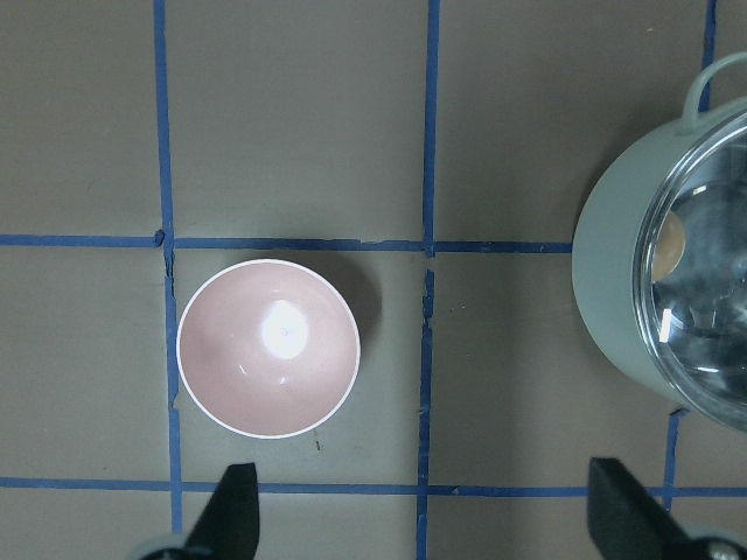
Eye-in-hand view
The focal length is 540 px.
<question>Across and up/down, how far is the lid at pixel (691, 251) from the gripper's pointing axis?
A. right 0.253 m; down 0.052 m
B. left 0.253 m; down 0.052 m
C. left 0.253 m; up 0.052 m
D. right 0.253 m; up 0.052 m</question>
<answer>D</answer>
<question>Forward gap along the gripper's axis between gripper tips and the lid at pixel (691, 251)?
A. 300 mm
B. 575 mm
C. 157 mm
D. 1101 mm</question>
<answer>A</answer>
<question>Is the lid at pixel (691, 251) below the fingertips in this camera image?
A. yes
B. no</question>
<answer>B</answer>
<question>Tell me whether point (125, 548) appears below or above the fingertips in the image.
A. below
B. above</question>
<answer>A</answer>
